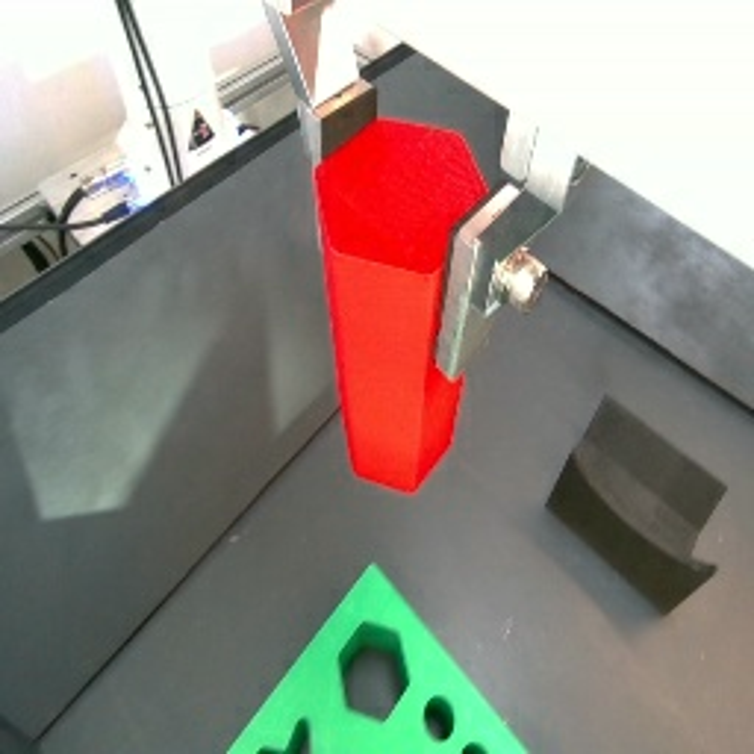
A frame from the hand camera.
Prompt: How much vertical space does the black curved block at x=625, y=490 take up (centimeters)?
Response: As it sits, the black curved block at x=625, y=490 is 6.4 cm tall.

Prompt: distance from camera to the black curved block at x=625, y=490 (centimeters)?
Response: Relative to the camera, the black curved block at x=625, y=490 sits at a depth of 45.0 cm.

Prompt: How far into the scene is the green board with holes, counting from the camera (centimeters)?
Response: The camera sees the green board with holes at a depth of 32.3 cm.

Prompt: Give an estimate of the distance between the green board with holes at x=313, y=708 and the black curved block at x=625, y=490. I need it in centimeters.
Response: A string stretched from the green board with holes at x=313, y=708 to the black curved block at x=625, y=490 would measure 33.1 cm.

